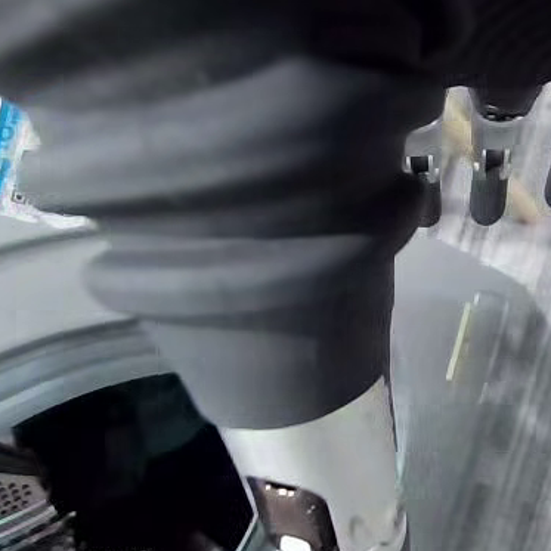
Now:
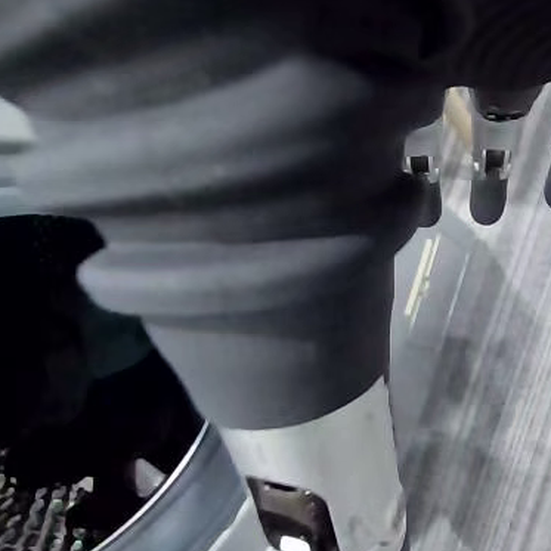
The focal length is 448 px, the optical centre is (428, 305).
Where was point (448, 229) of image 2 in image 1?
[485, 283]
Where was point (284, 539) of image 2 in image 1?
on the gripper
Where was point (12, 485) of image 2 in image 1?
out of view
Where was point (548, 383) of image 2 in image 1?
out of view
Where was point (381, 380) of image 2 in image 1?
on the gripper
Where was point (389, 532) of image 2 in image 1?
on the gripper
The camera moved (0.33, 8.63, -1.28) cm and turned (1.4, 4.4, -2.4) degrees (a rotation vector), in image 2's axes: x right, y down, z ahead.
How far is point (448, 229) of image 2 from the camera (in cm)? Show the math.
In image 1: (485, 283)
Lens distortion: small
With the camera's turn undone = (485, 283) rotated by (-1.4, -4.4, 2.4) degrees = (451, 296)
Shift in y = 296 - 229 = 67 px
Pixels from centre = 296 - 305 = -9 px
Depth = (focal length * move down - pixels from centre * move ahead) / shift = (448 * 8.63 - (-9) * (-1.28)) / 67 = (3866.24 - 11.52) / 67 = 3854.72 / 67 = 57.5 cm
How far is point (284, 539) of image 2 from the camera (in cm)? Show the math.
In image 1: it moves with the camera, so can't triangulate
Depth ~ 5.7 cm
